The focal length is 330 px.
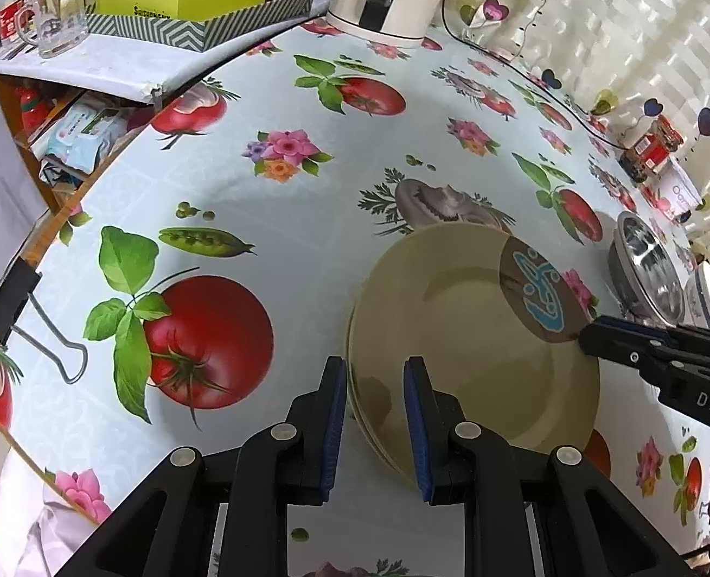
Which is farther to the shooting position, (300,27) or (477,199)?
(300,27)

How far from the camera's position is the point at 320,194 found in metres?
0.201

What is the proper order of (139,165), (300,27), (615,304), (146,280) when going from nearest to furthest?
(146,280)
(139,165)
(615,304)
(300,27)

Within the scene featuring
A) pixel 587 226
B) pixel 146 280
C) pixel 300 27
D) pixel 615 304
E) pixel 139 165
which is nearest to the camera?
pixel 146 280

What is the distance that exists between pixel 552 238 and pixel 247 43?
0.386m

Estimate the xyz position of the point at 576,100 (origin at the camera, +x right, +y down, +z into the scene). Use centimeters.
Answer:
(43.2, -37.1, 47.2)

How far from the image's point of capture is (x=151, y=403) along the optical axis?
0.126 metres

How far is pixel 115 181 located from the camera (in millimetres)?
168

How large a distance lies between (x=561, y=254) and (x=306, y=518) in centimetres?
26.2

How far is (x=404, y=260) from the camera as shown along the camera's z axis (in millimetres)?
150

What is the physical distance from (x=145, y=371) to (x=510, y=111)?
0.446 metres

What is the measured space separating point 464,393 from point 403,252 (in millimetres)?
71

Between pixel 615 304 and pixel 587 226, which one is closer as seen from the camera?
pixel 615 304

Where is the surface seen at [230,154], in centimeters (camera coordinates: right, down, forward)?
(-8.3, -8.8, 19.8)

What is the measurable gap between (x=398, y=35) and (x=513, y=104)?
0.179m

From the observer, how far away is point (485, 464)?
62mm

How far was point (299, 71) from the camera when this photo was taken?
263mm

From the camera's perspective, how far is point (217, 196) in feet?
0.598

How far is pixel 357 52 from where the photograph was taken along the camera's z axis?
12.24 inches

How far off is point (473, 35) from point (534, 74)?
14.0cm

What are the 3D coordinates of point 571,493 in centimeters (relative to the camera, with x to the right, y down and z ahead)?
(4.5, 4.4, 5.0)

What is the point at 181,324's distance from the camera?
0.146 m
